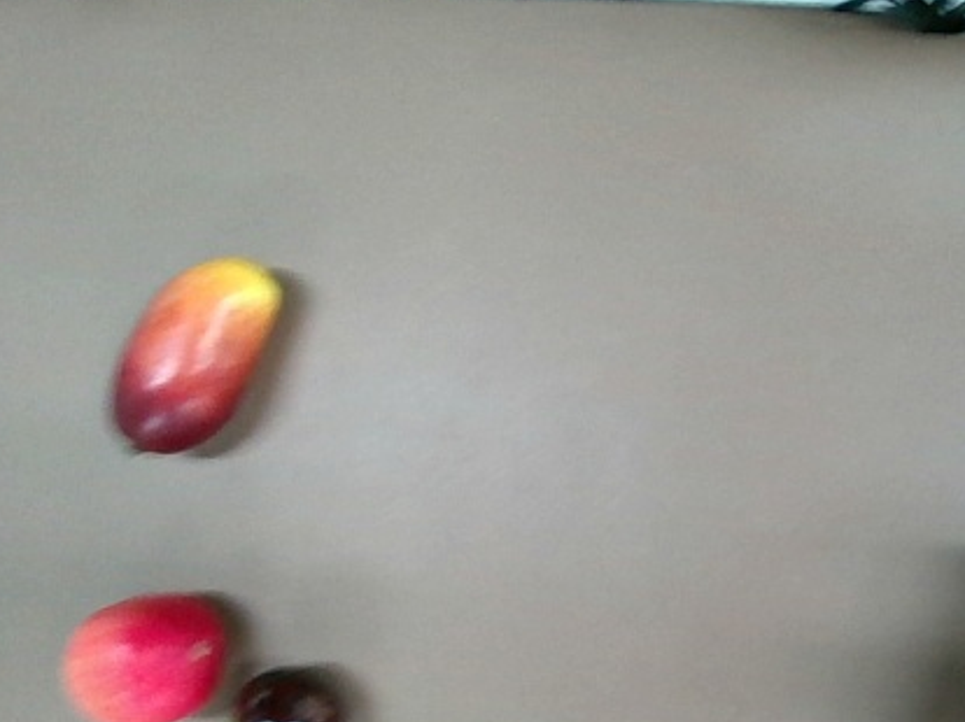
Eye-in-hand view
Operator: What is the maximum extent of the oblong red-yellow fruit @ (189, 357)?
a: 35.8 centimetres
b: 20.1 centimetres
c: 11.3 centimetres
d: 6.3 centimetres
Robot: c: 11.3 centimetres
